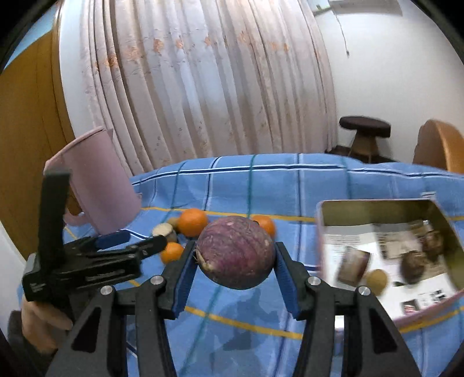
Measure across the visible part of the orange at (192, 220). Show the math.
Real size ≈ 4.4 cm
Endpoints: (183, 233), (201, 210)
Apparent size = √((201 − 183)² + (233 − 210)²) = 29 px
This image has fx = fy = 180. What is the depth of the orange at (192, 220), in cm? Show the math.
Distance from the camera = focal length × real size / apparent size = 180 × 4.4 / 29 = 27.3 cm
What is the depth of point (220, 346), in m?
0.12
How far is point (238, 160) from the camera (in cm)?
31.9
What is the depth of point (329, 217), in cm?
20.5
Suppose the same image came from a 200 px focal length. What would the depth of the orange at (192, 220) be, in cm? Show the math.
Distance from the camera = focal length × real size / apparent size = 200 × 4.4 / 29 = 30.3 cm
